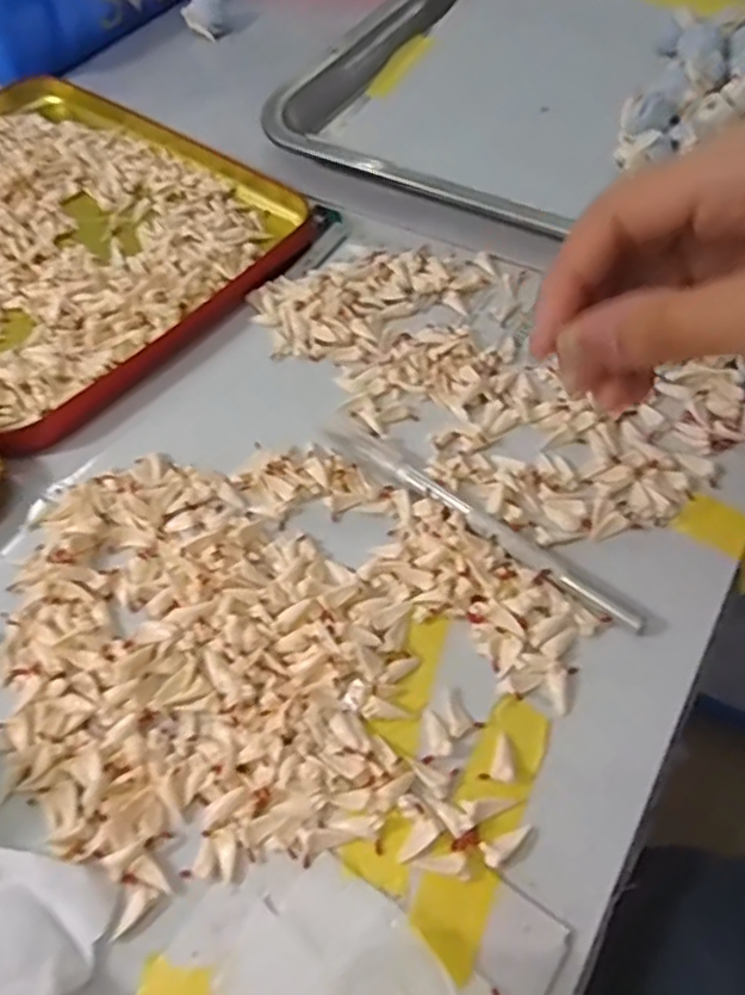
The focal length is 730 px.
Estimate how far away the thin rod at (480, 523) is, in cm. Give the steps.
Endpoints: (326, 430), (645, 627)
Physical size: about 14.0 cm
Apparent size = sqrt((645 - 326)^2 + (627 - 430)^2) = 375 px
Depth = focal length * physical size / apparent size = 730 * 14.0 / 375 = 27.3 cm
